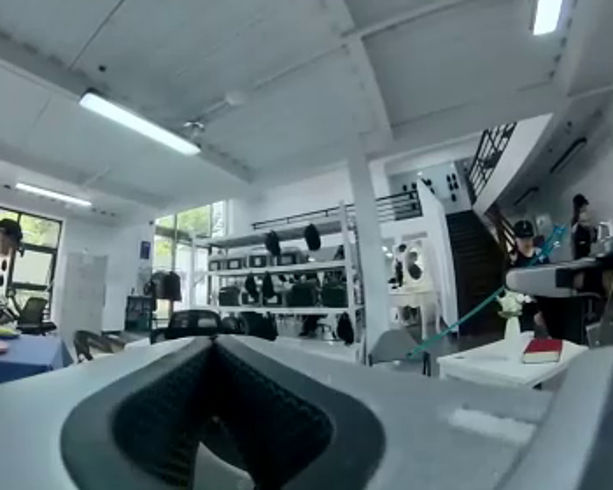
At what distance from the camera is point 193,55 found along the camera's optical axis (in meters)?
1.524

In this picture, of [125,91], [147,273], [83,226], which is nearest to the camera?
[125,91]

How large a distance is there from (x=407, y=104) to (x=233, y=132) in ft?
6.258

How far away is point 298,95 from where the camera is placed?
2.249 metres

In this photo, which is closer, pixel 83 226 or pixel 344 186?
pixel 83 226

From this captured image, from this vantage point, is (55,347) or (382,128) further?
(382,128)

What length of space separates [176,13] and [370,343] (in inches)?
133.78

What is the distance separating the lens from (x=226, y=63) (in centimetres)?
169.5

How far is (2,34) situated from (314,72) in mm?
2567

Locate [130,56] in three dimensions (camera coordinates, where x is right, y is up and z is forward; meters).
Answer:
(-1.248, 1.432, 1.352)

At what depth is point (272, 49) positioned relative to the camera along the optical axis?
5.446 ft

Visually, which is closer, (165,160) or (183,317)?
(183,317)

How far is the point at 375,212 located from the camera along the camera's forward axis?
3036mm

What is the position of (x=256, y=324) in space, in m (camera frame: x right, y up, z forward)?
(-0.298, -0.515, 1.671)

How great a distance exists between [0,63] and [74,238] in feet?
13.972

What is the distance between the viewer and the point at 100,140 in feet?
7.352

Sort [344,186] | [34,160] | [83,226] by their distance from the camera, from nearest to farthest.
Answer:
[34,160], [83,226], [344,186]

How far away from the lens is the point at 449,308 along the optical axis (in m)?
5.125

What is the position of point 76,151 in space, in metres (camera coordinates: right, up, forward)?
(-2.835, 1.130, 2.303)

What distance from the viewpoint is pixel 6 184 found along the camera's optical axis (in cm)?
251.8

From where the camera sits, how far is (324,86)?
7.168 ft

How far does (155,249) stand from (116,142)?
3.947 meters

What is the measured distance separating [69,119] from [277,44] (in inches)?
89.17
